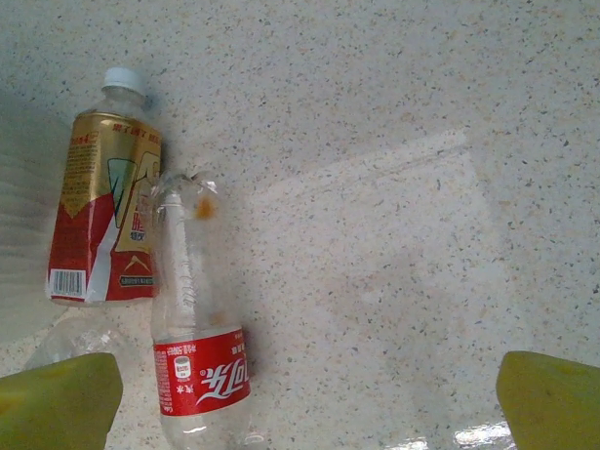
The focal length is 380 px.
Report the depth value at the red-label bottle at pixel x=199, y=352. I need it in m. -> 0.241 metres
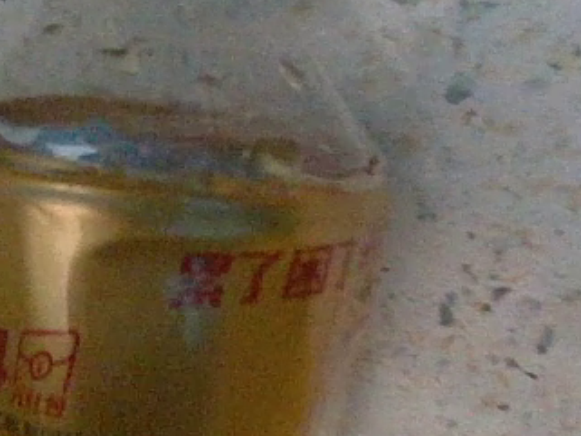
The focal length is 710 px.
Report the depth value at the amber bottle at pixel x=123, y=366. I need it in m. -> 0.066 metres
